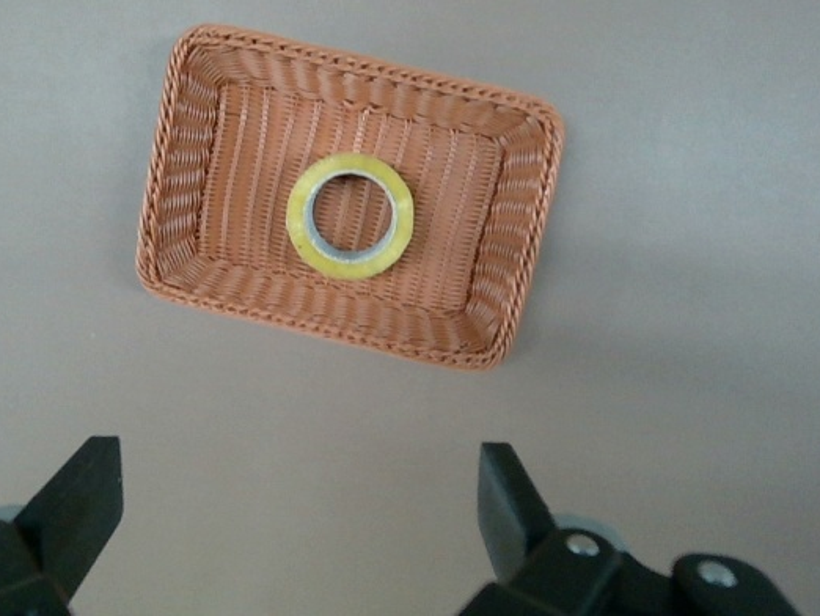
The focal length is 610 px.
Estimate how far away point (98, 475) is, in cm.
13.8
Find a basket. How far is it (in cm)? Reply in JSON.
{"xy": [173, 184], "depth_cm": 55.7}
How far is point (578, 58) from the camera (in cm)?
56.3
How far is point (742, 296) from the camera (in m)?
0.584
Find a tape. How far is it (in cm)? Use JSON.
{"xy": [299, 220], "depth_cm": 54.0}
